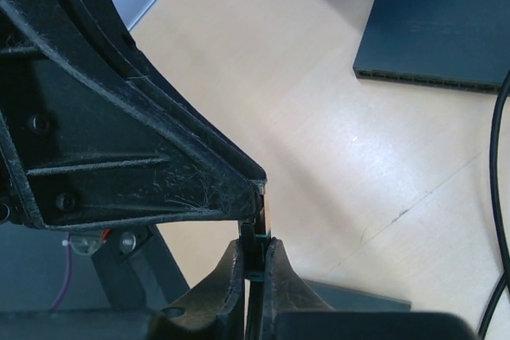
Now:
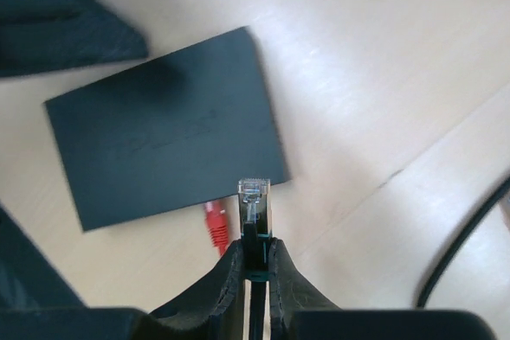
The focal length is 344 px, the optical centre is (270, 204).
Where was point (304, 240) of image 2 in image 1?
[343, 259]
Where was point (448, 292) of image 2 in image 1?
[444, 300]
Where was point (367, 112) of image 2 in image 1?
[386, 178]
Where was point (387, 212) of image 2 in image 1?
[399, 241]
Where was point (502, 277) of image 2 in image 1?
[482, 290]
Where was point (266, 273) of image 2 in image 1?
on the gripper
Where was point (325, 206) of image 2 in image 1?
[358, 236]
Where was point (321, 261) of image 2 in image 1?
[354, 274]
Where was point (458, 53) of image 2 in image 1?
[440, 145]
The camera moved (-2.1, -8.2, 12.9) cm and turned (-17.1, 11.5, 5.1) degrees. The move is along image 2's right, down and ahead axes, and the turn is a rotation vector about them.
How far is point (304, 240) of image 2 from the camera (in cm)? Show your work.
Match in image 1: (343, 259)
Lens distortion: small
Without the rotation = (343, 259) rotated by (17.1, -11.5, -5.1) degrees = (272, 152)
Shift in y = 152 − 240 = -88 px
Pixels from centre = 152 − 204 = -52 px
Depth = (focal length × move down − pixels from centre × move ahead) / shift = (344 × (-8.2) − (-52) × 12.9) / (-88) = (-2820.8 − (-670.8)) / (-88) = -2150 / (-88) = 24.4 cm
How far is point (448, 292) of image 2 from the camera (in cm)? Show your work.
Match in image 1: (444, 300)
Lens distortion: small
Without the rotation = (444, 300) rotated by (17.1, -11.5, -5.1) degrees = (363, 180)
Shift in y = 180 − 292 = -112 px
Pixels from centre = 180 − 204 = -24 px
Depth = (focal length × move down − pixels from centre × move ahead) / shift = (344 × (-8.2) − (-24) × 12.9) / (-112) = (-2820.8 − (-309.6)) / (-112) = -2511.2 / (-112) = 22.4 cm
